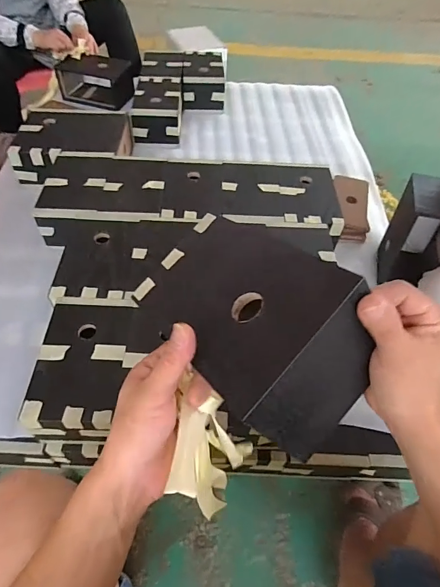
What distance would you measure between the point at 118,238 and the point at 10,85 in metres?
1.079

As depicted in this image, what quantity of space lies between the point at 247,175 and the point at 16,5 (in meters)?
1.190

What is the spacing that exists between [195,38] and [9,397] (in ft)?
5.127

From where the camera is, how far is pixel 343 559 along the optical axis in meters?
0.750

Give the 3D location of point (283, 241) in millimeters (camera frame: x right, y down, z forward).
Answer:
(133, -110, 801)

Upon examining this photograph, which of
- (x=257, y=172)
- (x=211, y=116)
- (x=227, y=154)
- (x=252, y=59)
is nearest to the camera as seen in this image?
(x=257, y=172)

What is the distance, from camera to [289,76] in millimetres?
2347

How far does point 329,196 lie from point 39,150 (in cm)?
73.1

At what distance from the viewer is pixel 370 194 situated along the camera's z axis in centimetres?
111.6

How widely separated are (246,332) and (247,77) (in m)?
2.089

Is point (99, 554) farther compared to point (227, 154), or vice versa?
point (227, 154)

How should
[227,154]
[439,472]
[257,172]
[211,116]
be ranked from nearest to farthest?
1. [439,472]
2. [257,172]
3. [227,154]
4. [211,116]

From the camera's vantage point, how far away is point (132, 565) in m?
0.744

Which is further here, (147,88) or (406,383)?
(147,88)

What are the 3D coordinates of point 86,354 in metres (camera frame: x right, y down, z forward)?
(-0.214, 0.097, 0.609)

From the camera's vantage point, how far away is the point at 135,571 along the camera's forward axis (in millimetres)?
737

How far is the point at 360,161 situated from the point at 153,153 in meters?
0.661

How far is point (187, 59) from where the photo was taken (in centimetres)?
136.3

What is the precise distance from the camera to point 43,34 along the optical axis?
128.6 cm

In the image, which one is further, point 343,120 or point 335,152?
point 343,120

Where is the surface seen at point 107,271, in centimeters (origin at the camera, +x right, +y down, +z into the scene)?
(-21.3, -4.1, 71.0)

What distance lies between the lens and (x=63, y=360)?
59.8 cm

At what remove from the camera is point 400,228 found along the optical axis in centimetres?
80.8
